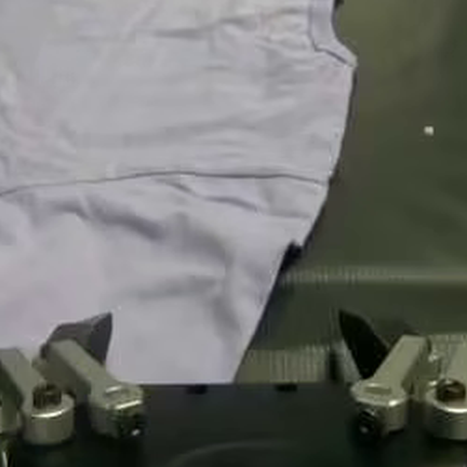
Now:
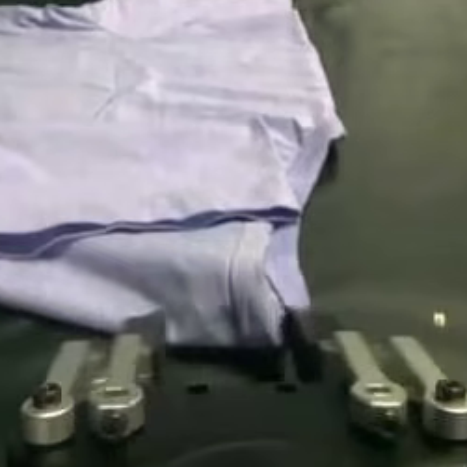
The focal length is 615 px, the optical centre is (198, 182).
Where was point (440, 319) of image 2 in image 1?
[428, 133]
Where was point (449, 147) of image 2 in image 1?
[418, 19]
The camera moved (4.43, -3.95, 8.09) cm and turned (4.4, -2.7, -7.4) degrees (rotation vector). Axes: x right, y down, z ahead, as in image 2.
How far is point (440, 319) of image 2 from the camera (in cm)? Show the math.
Match in image 1: (428, 133)
Lens distortion: small
Without the rotation = (428, 133) rotated by (-4.4, 2.7, 7.4) degrees = (463, 212)
Parallax in y = 212 - 319 = -107 px
Pixels from centre = 212 - 182 = 30 px
Depth = (focal length · move down - pixels from centre · move ahead) / parallax = (615 · (-3.95) - 30 · 8.09) / (-107) = (-2429.25 - 242.7) / (-107) = -2671.95 / (-107) = 25.0 cm
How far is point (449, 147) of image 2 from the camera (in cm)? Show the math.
Match in image 1: (418, 19)
Lens distortion: small
Without the rotation = (418, 19) rotated by (-4.4, 2.7, 7.4) degrees = (464, 97)
Parallax in y = 97 - 147 = -50 px
Pixels from centre = 97 - 182 = -85 px
Depth = (focal length · move down - pixels from centre · move ahead) / parallax = (615 · (-3.95) - (-85) · 8.09) / (-50) = (-2429.25 - (-687.65)) / (-50) = -1741.6 / (-50) = 34.8 cm
